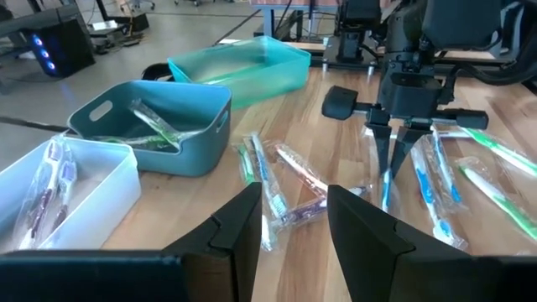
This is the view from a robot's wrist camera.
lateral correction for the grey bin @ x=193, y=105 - Left: 5.4 in
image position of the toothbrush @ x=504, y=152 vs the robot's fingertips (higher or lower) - Higher
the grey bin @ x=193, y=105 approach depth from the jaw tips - 13.8 in
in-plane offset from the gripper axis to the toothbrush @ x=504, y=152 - Right: 13.0 in, down: 3.0 in
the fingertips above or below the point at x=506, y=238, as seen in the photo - Above
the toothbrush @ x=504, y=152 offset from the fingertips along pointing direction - 10.7 in
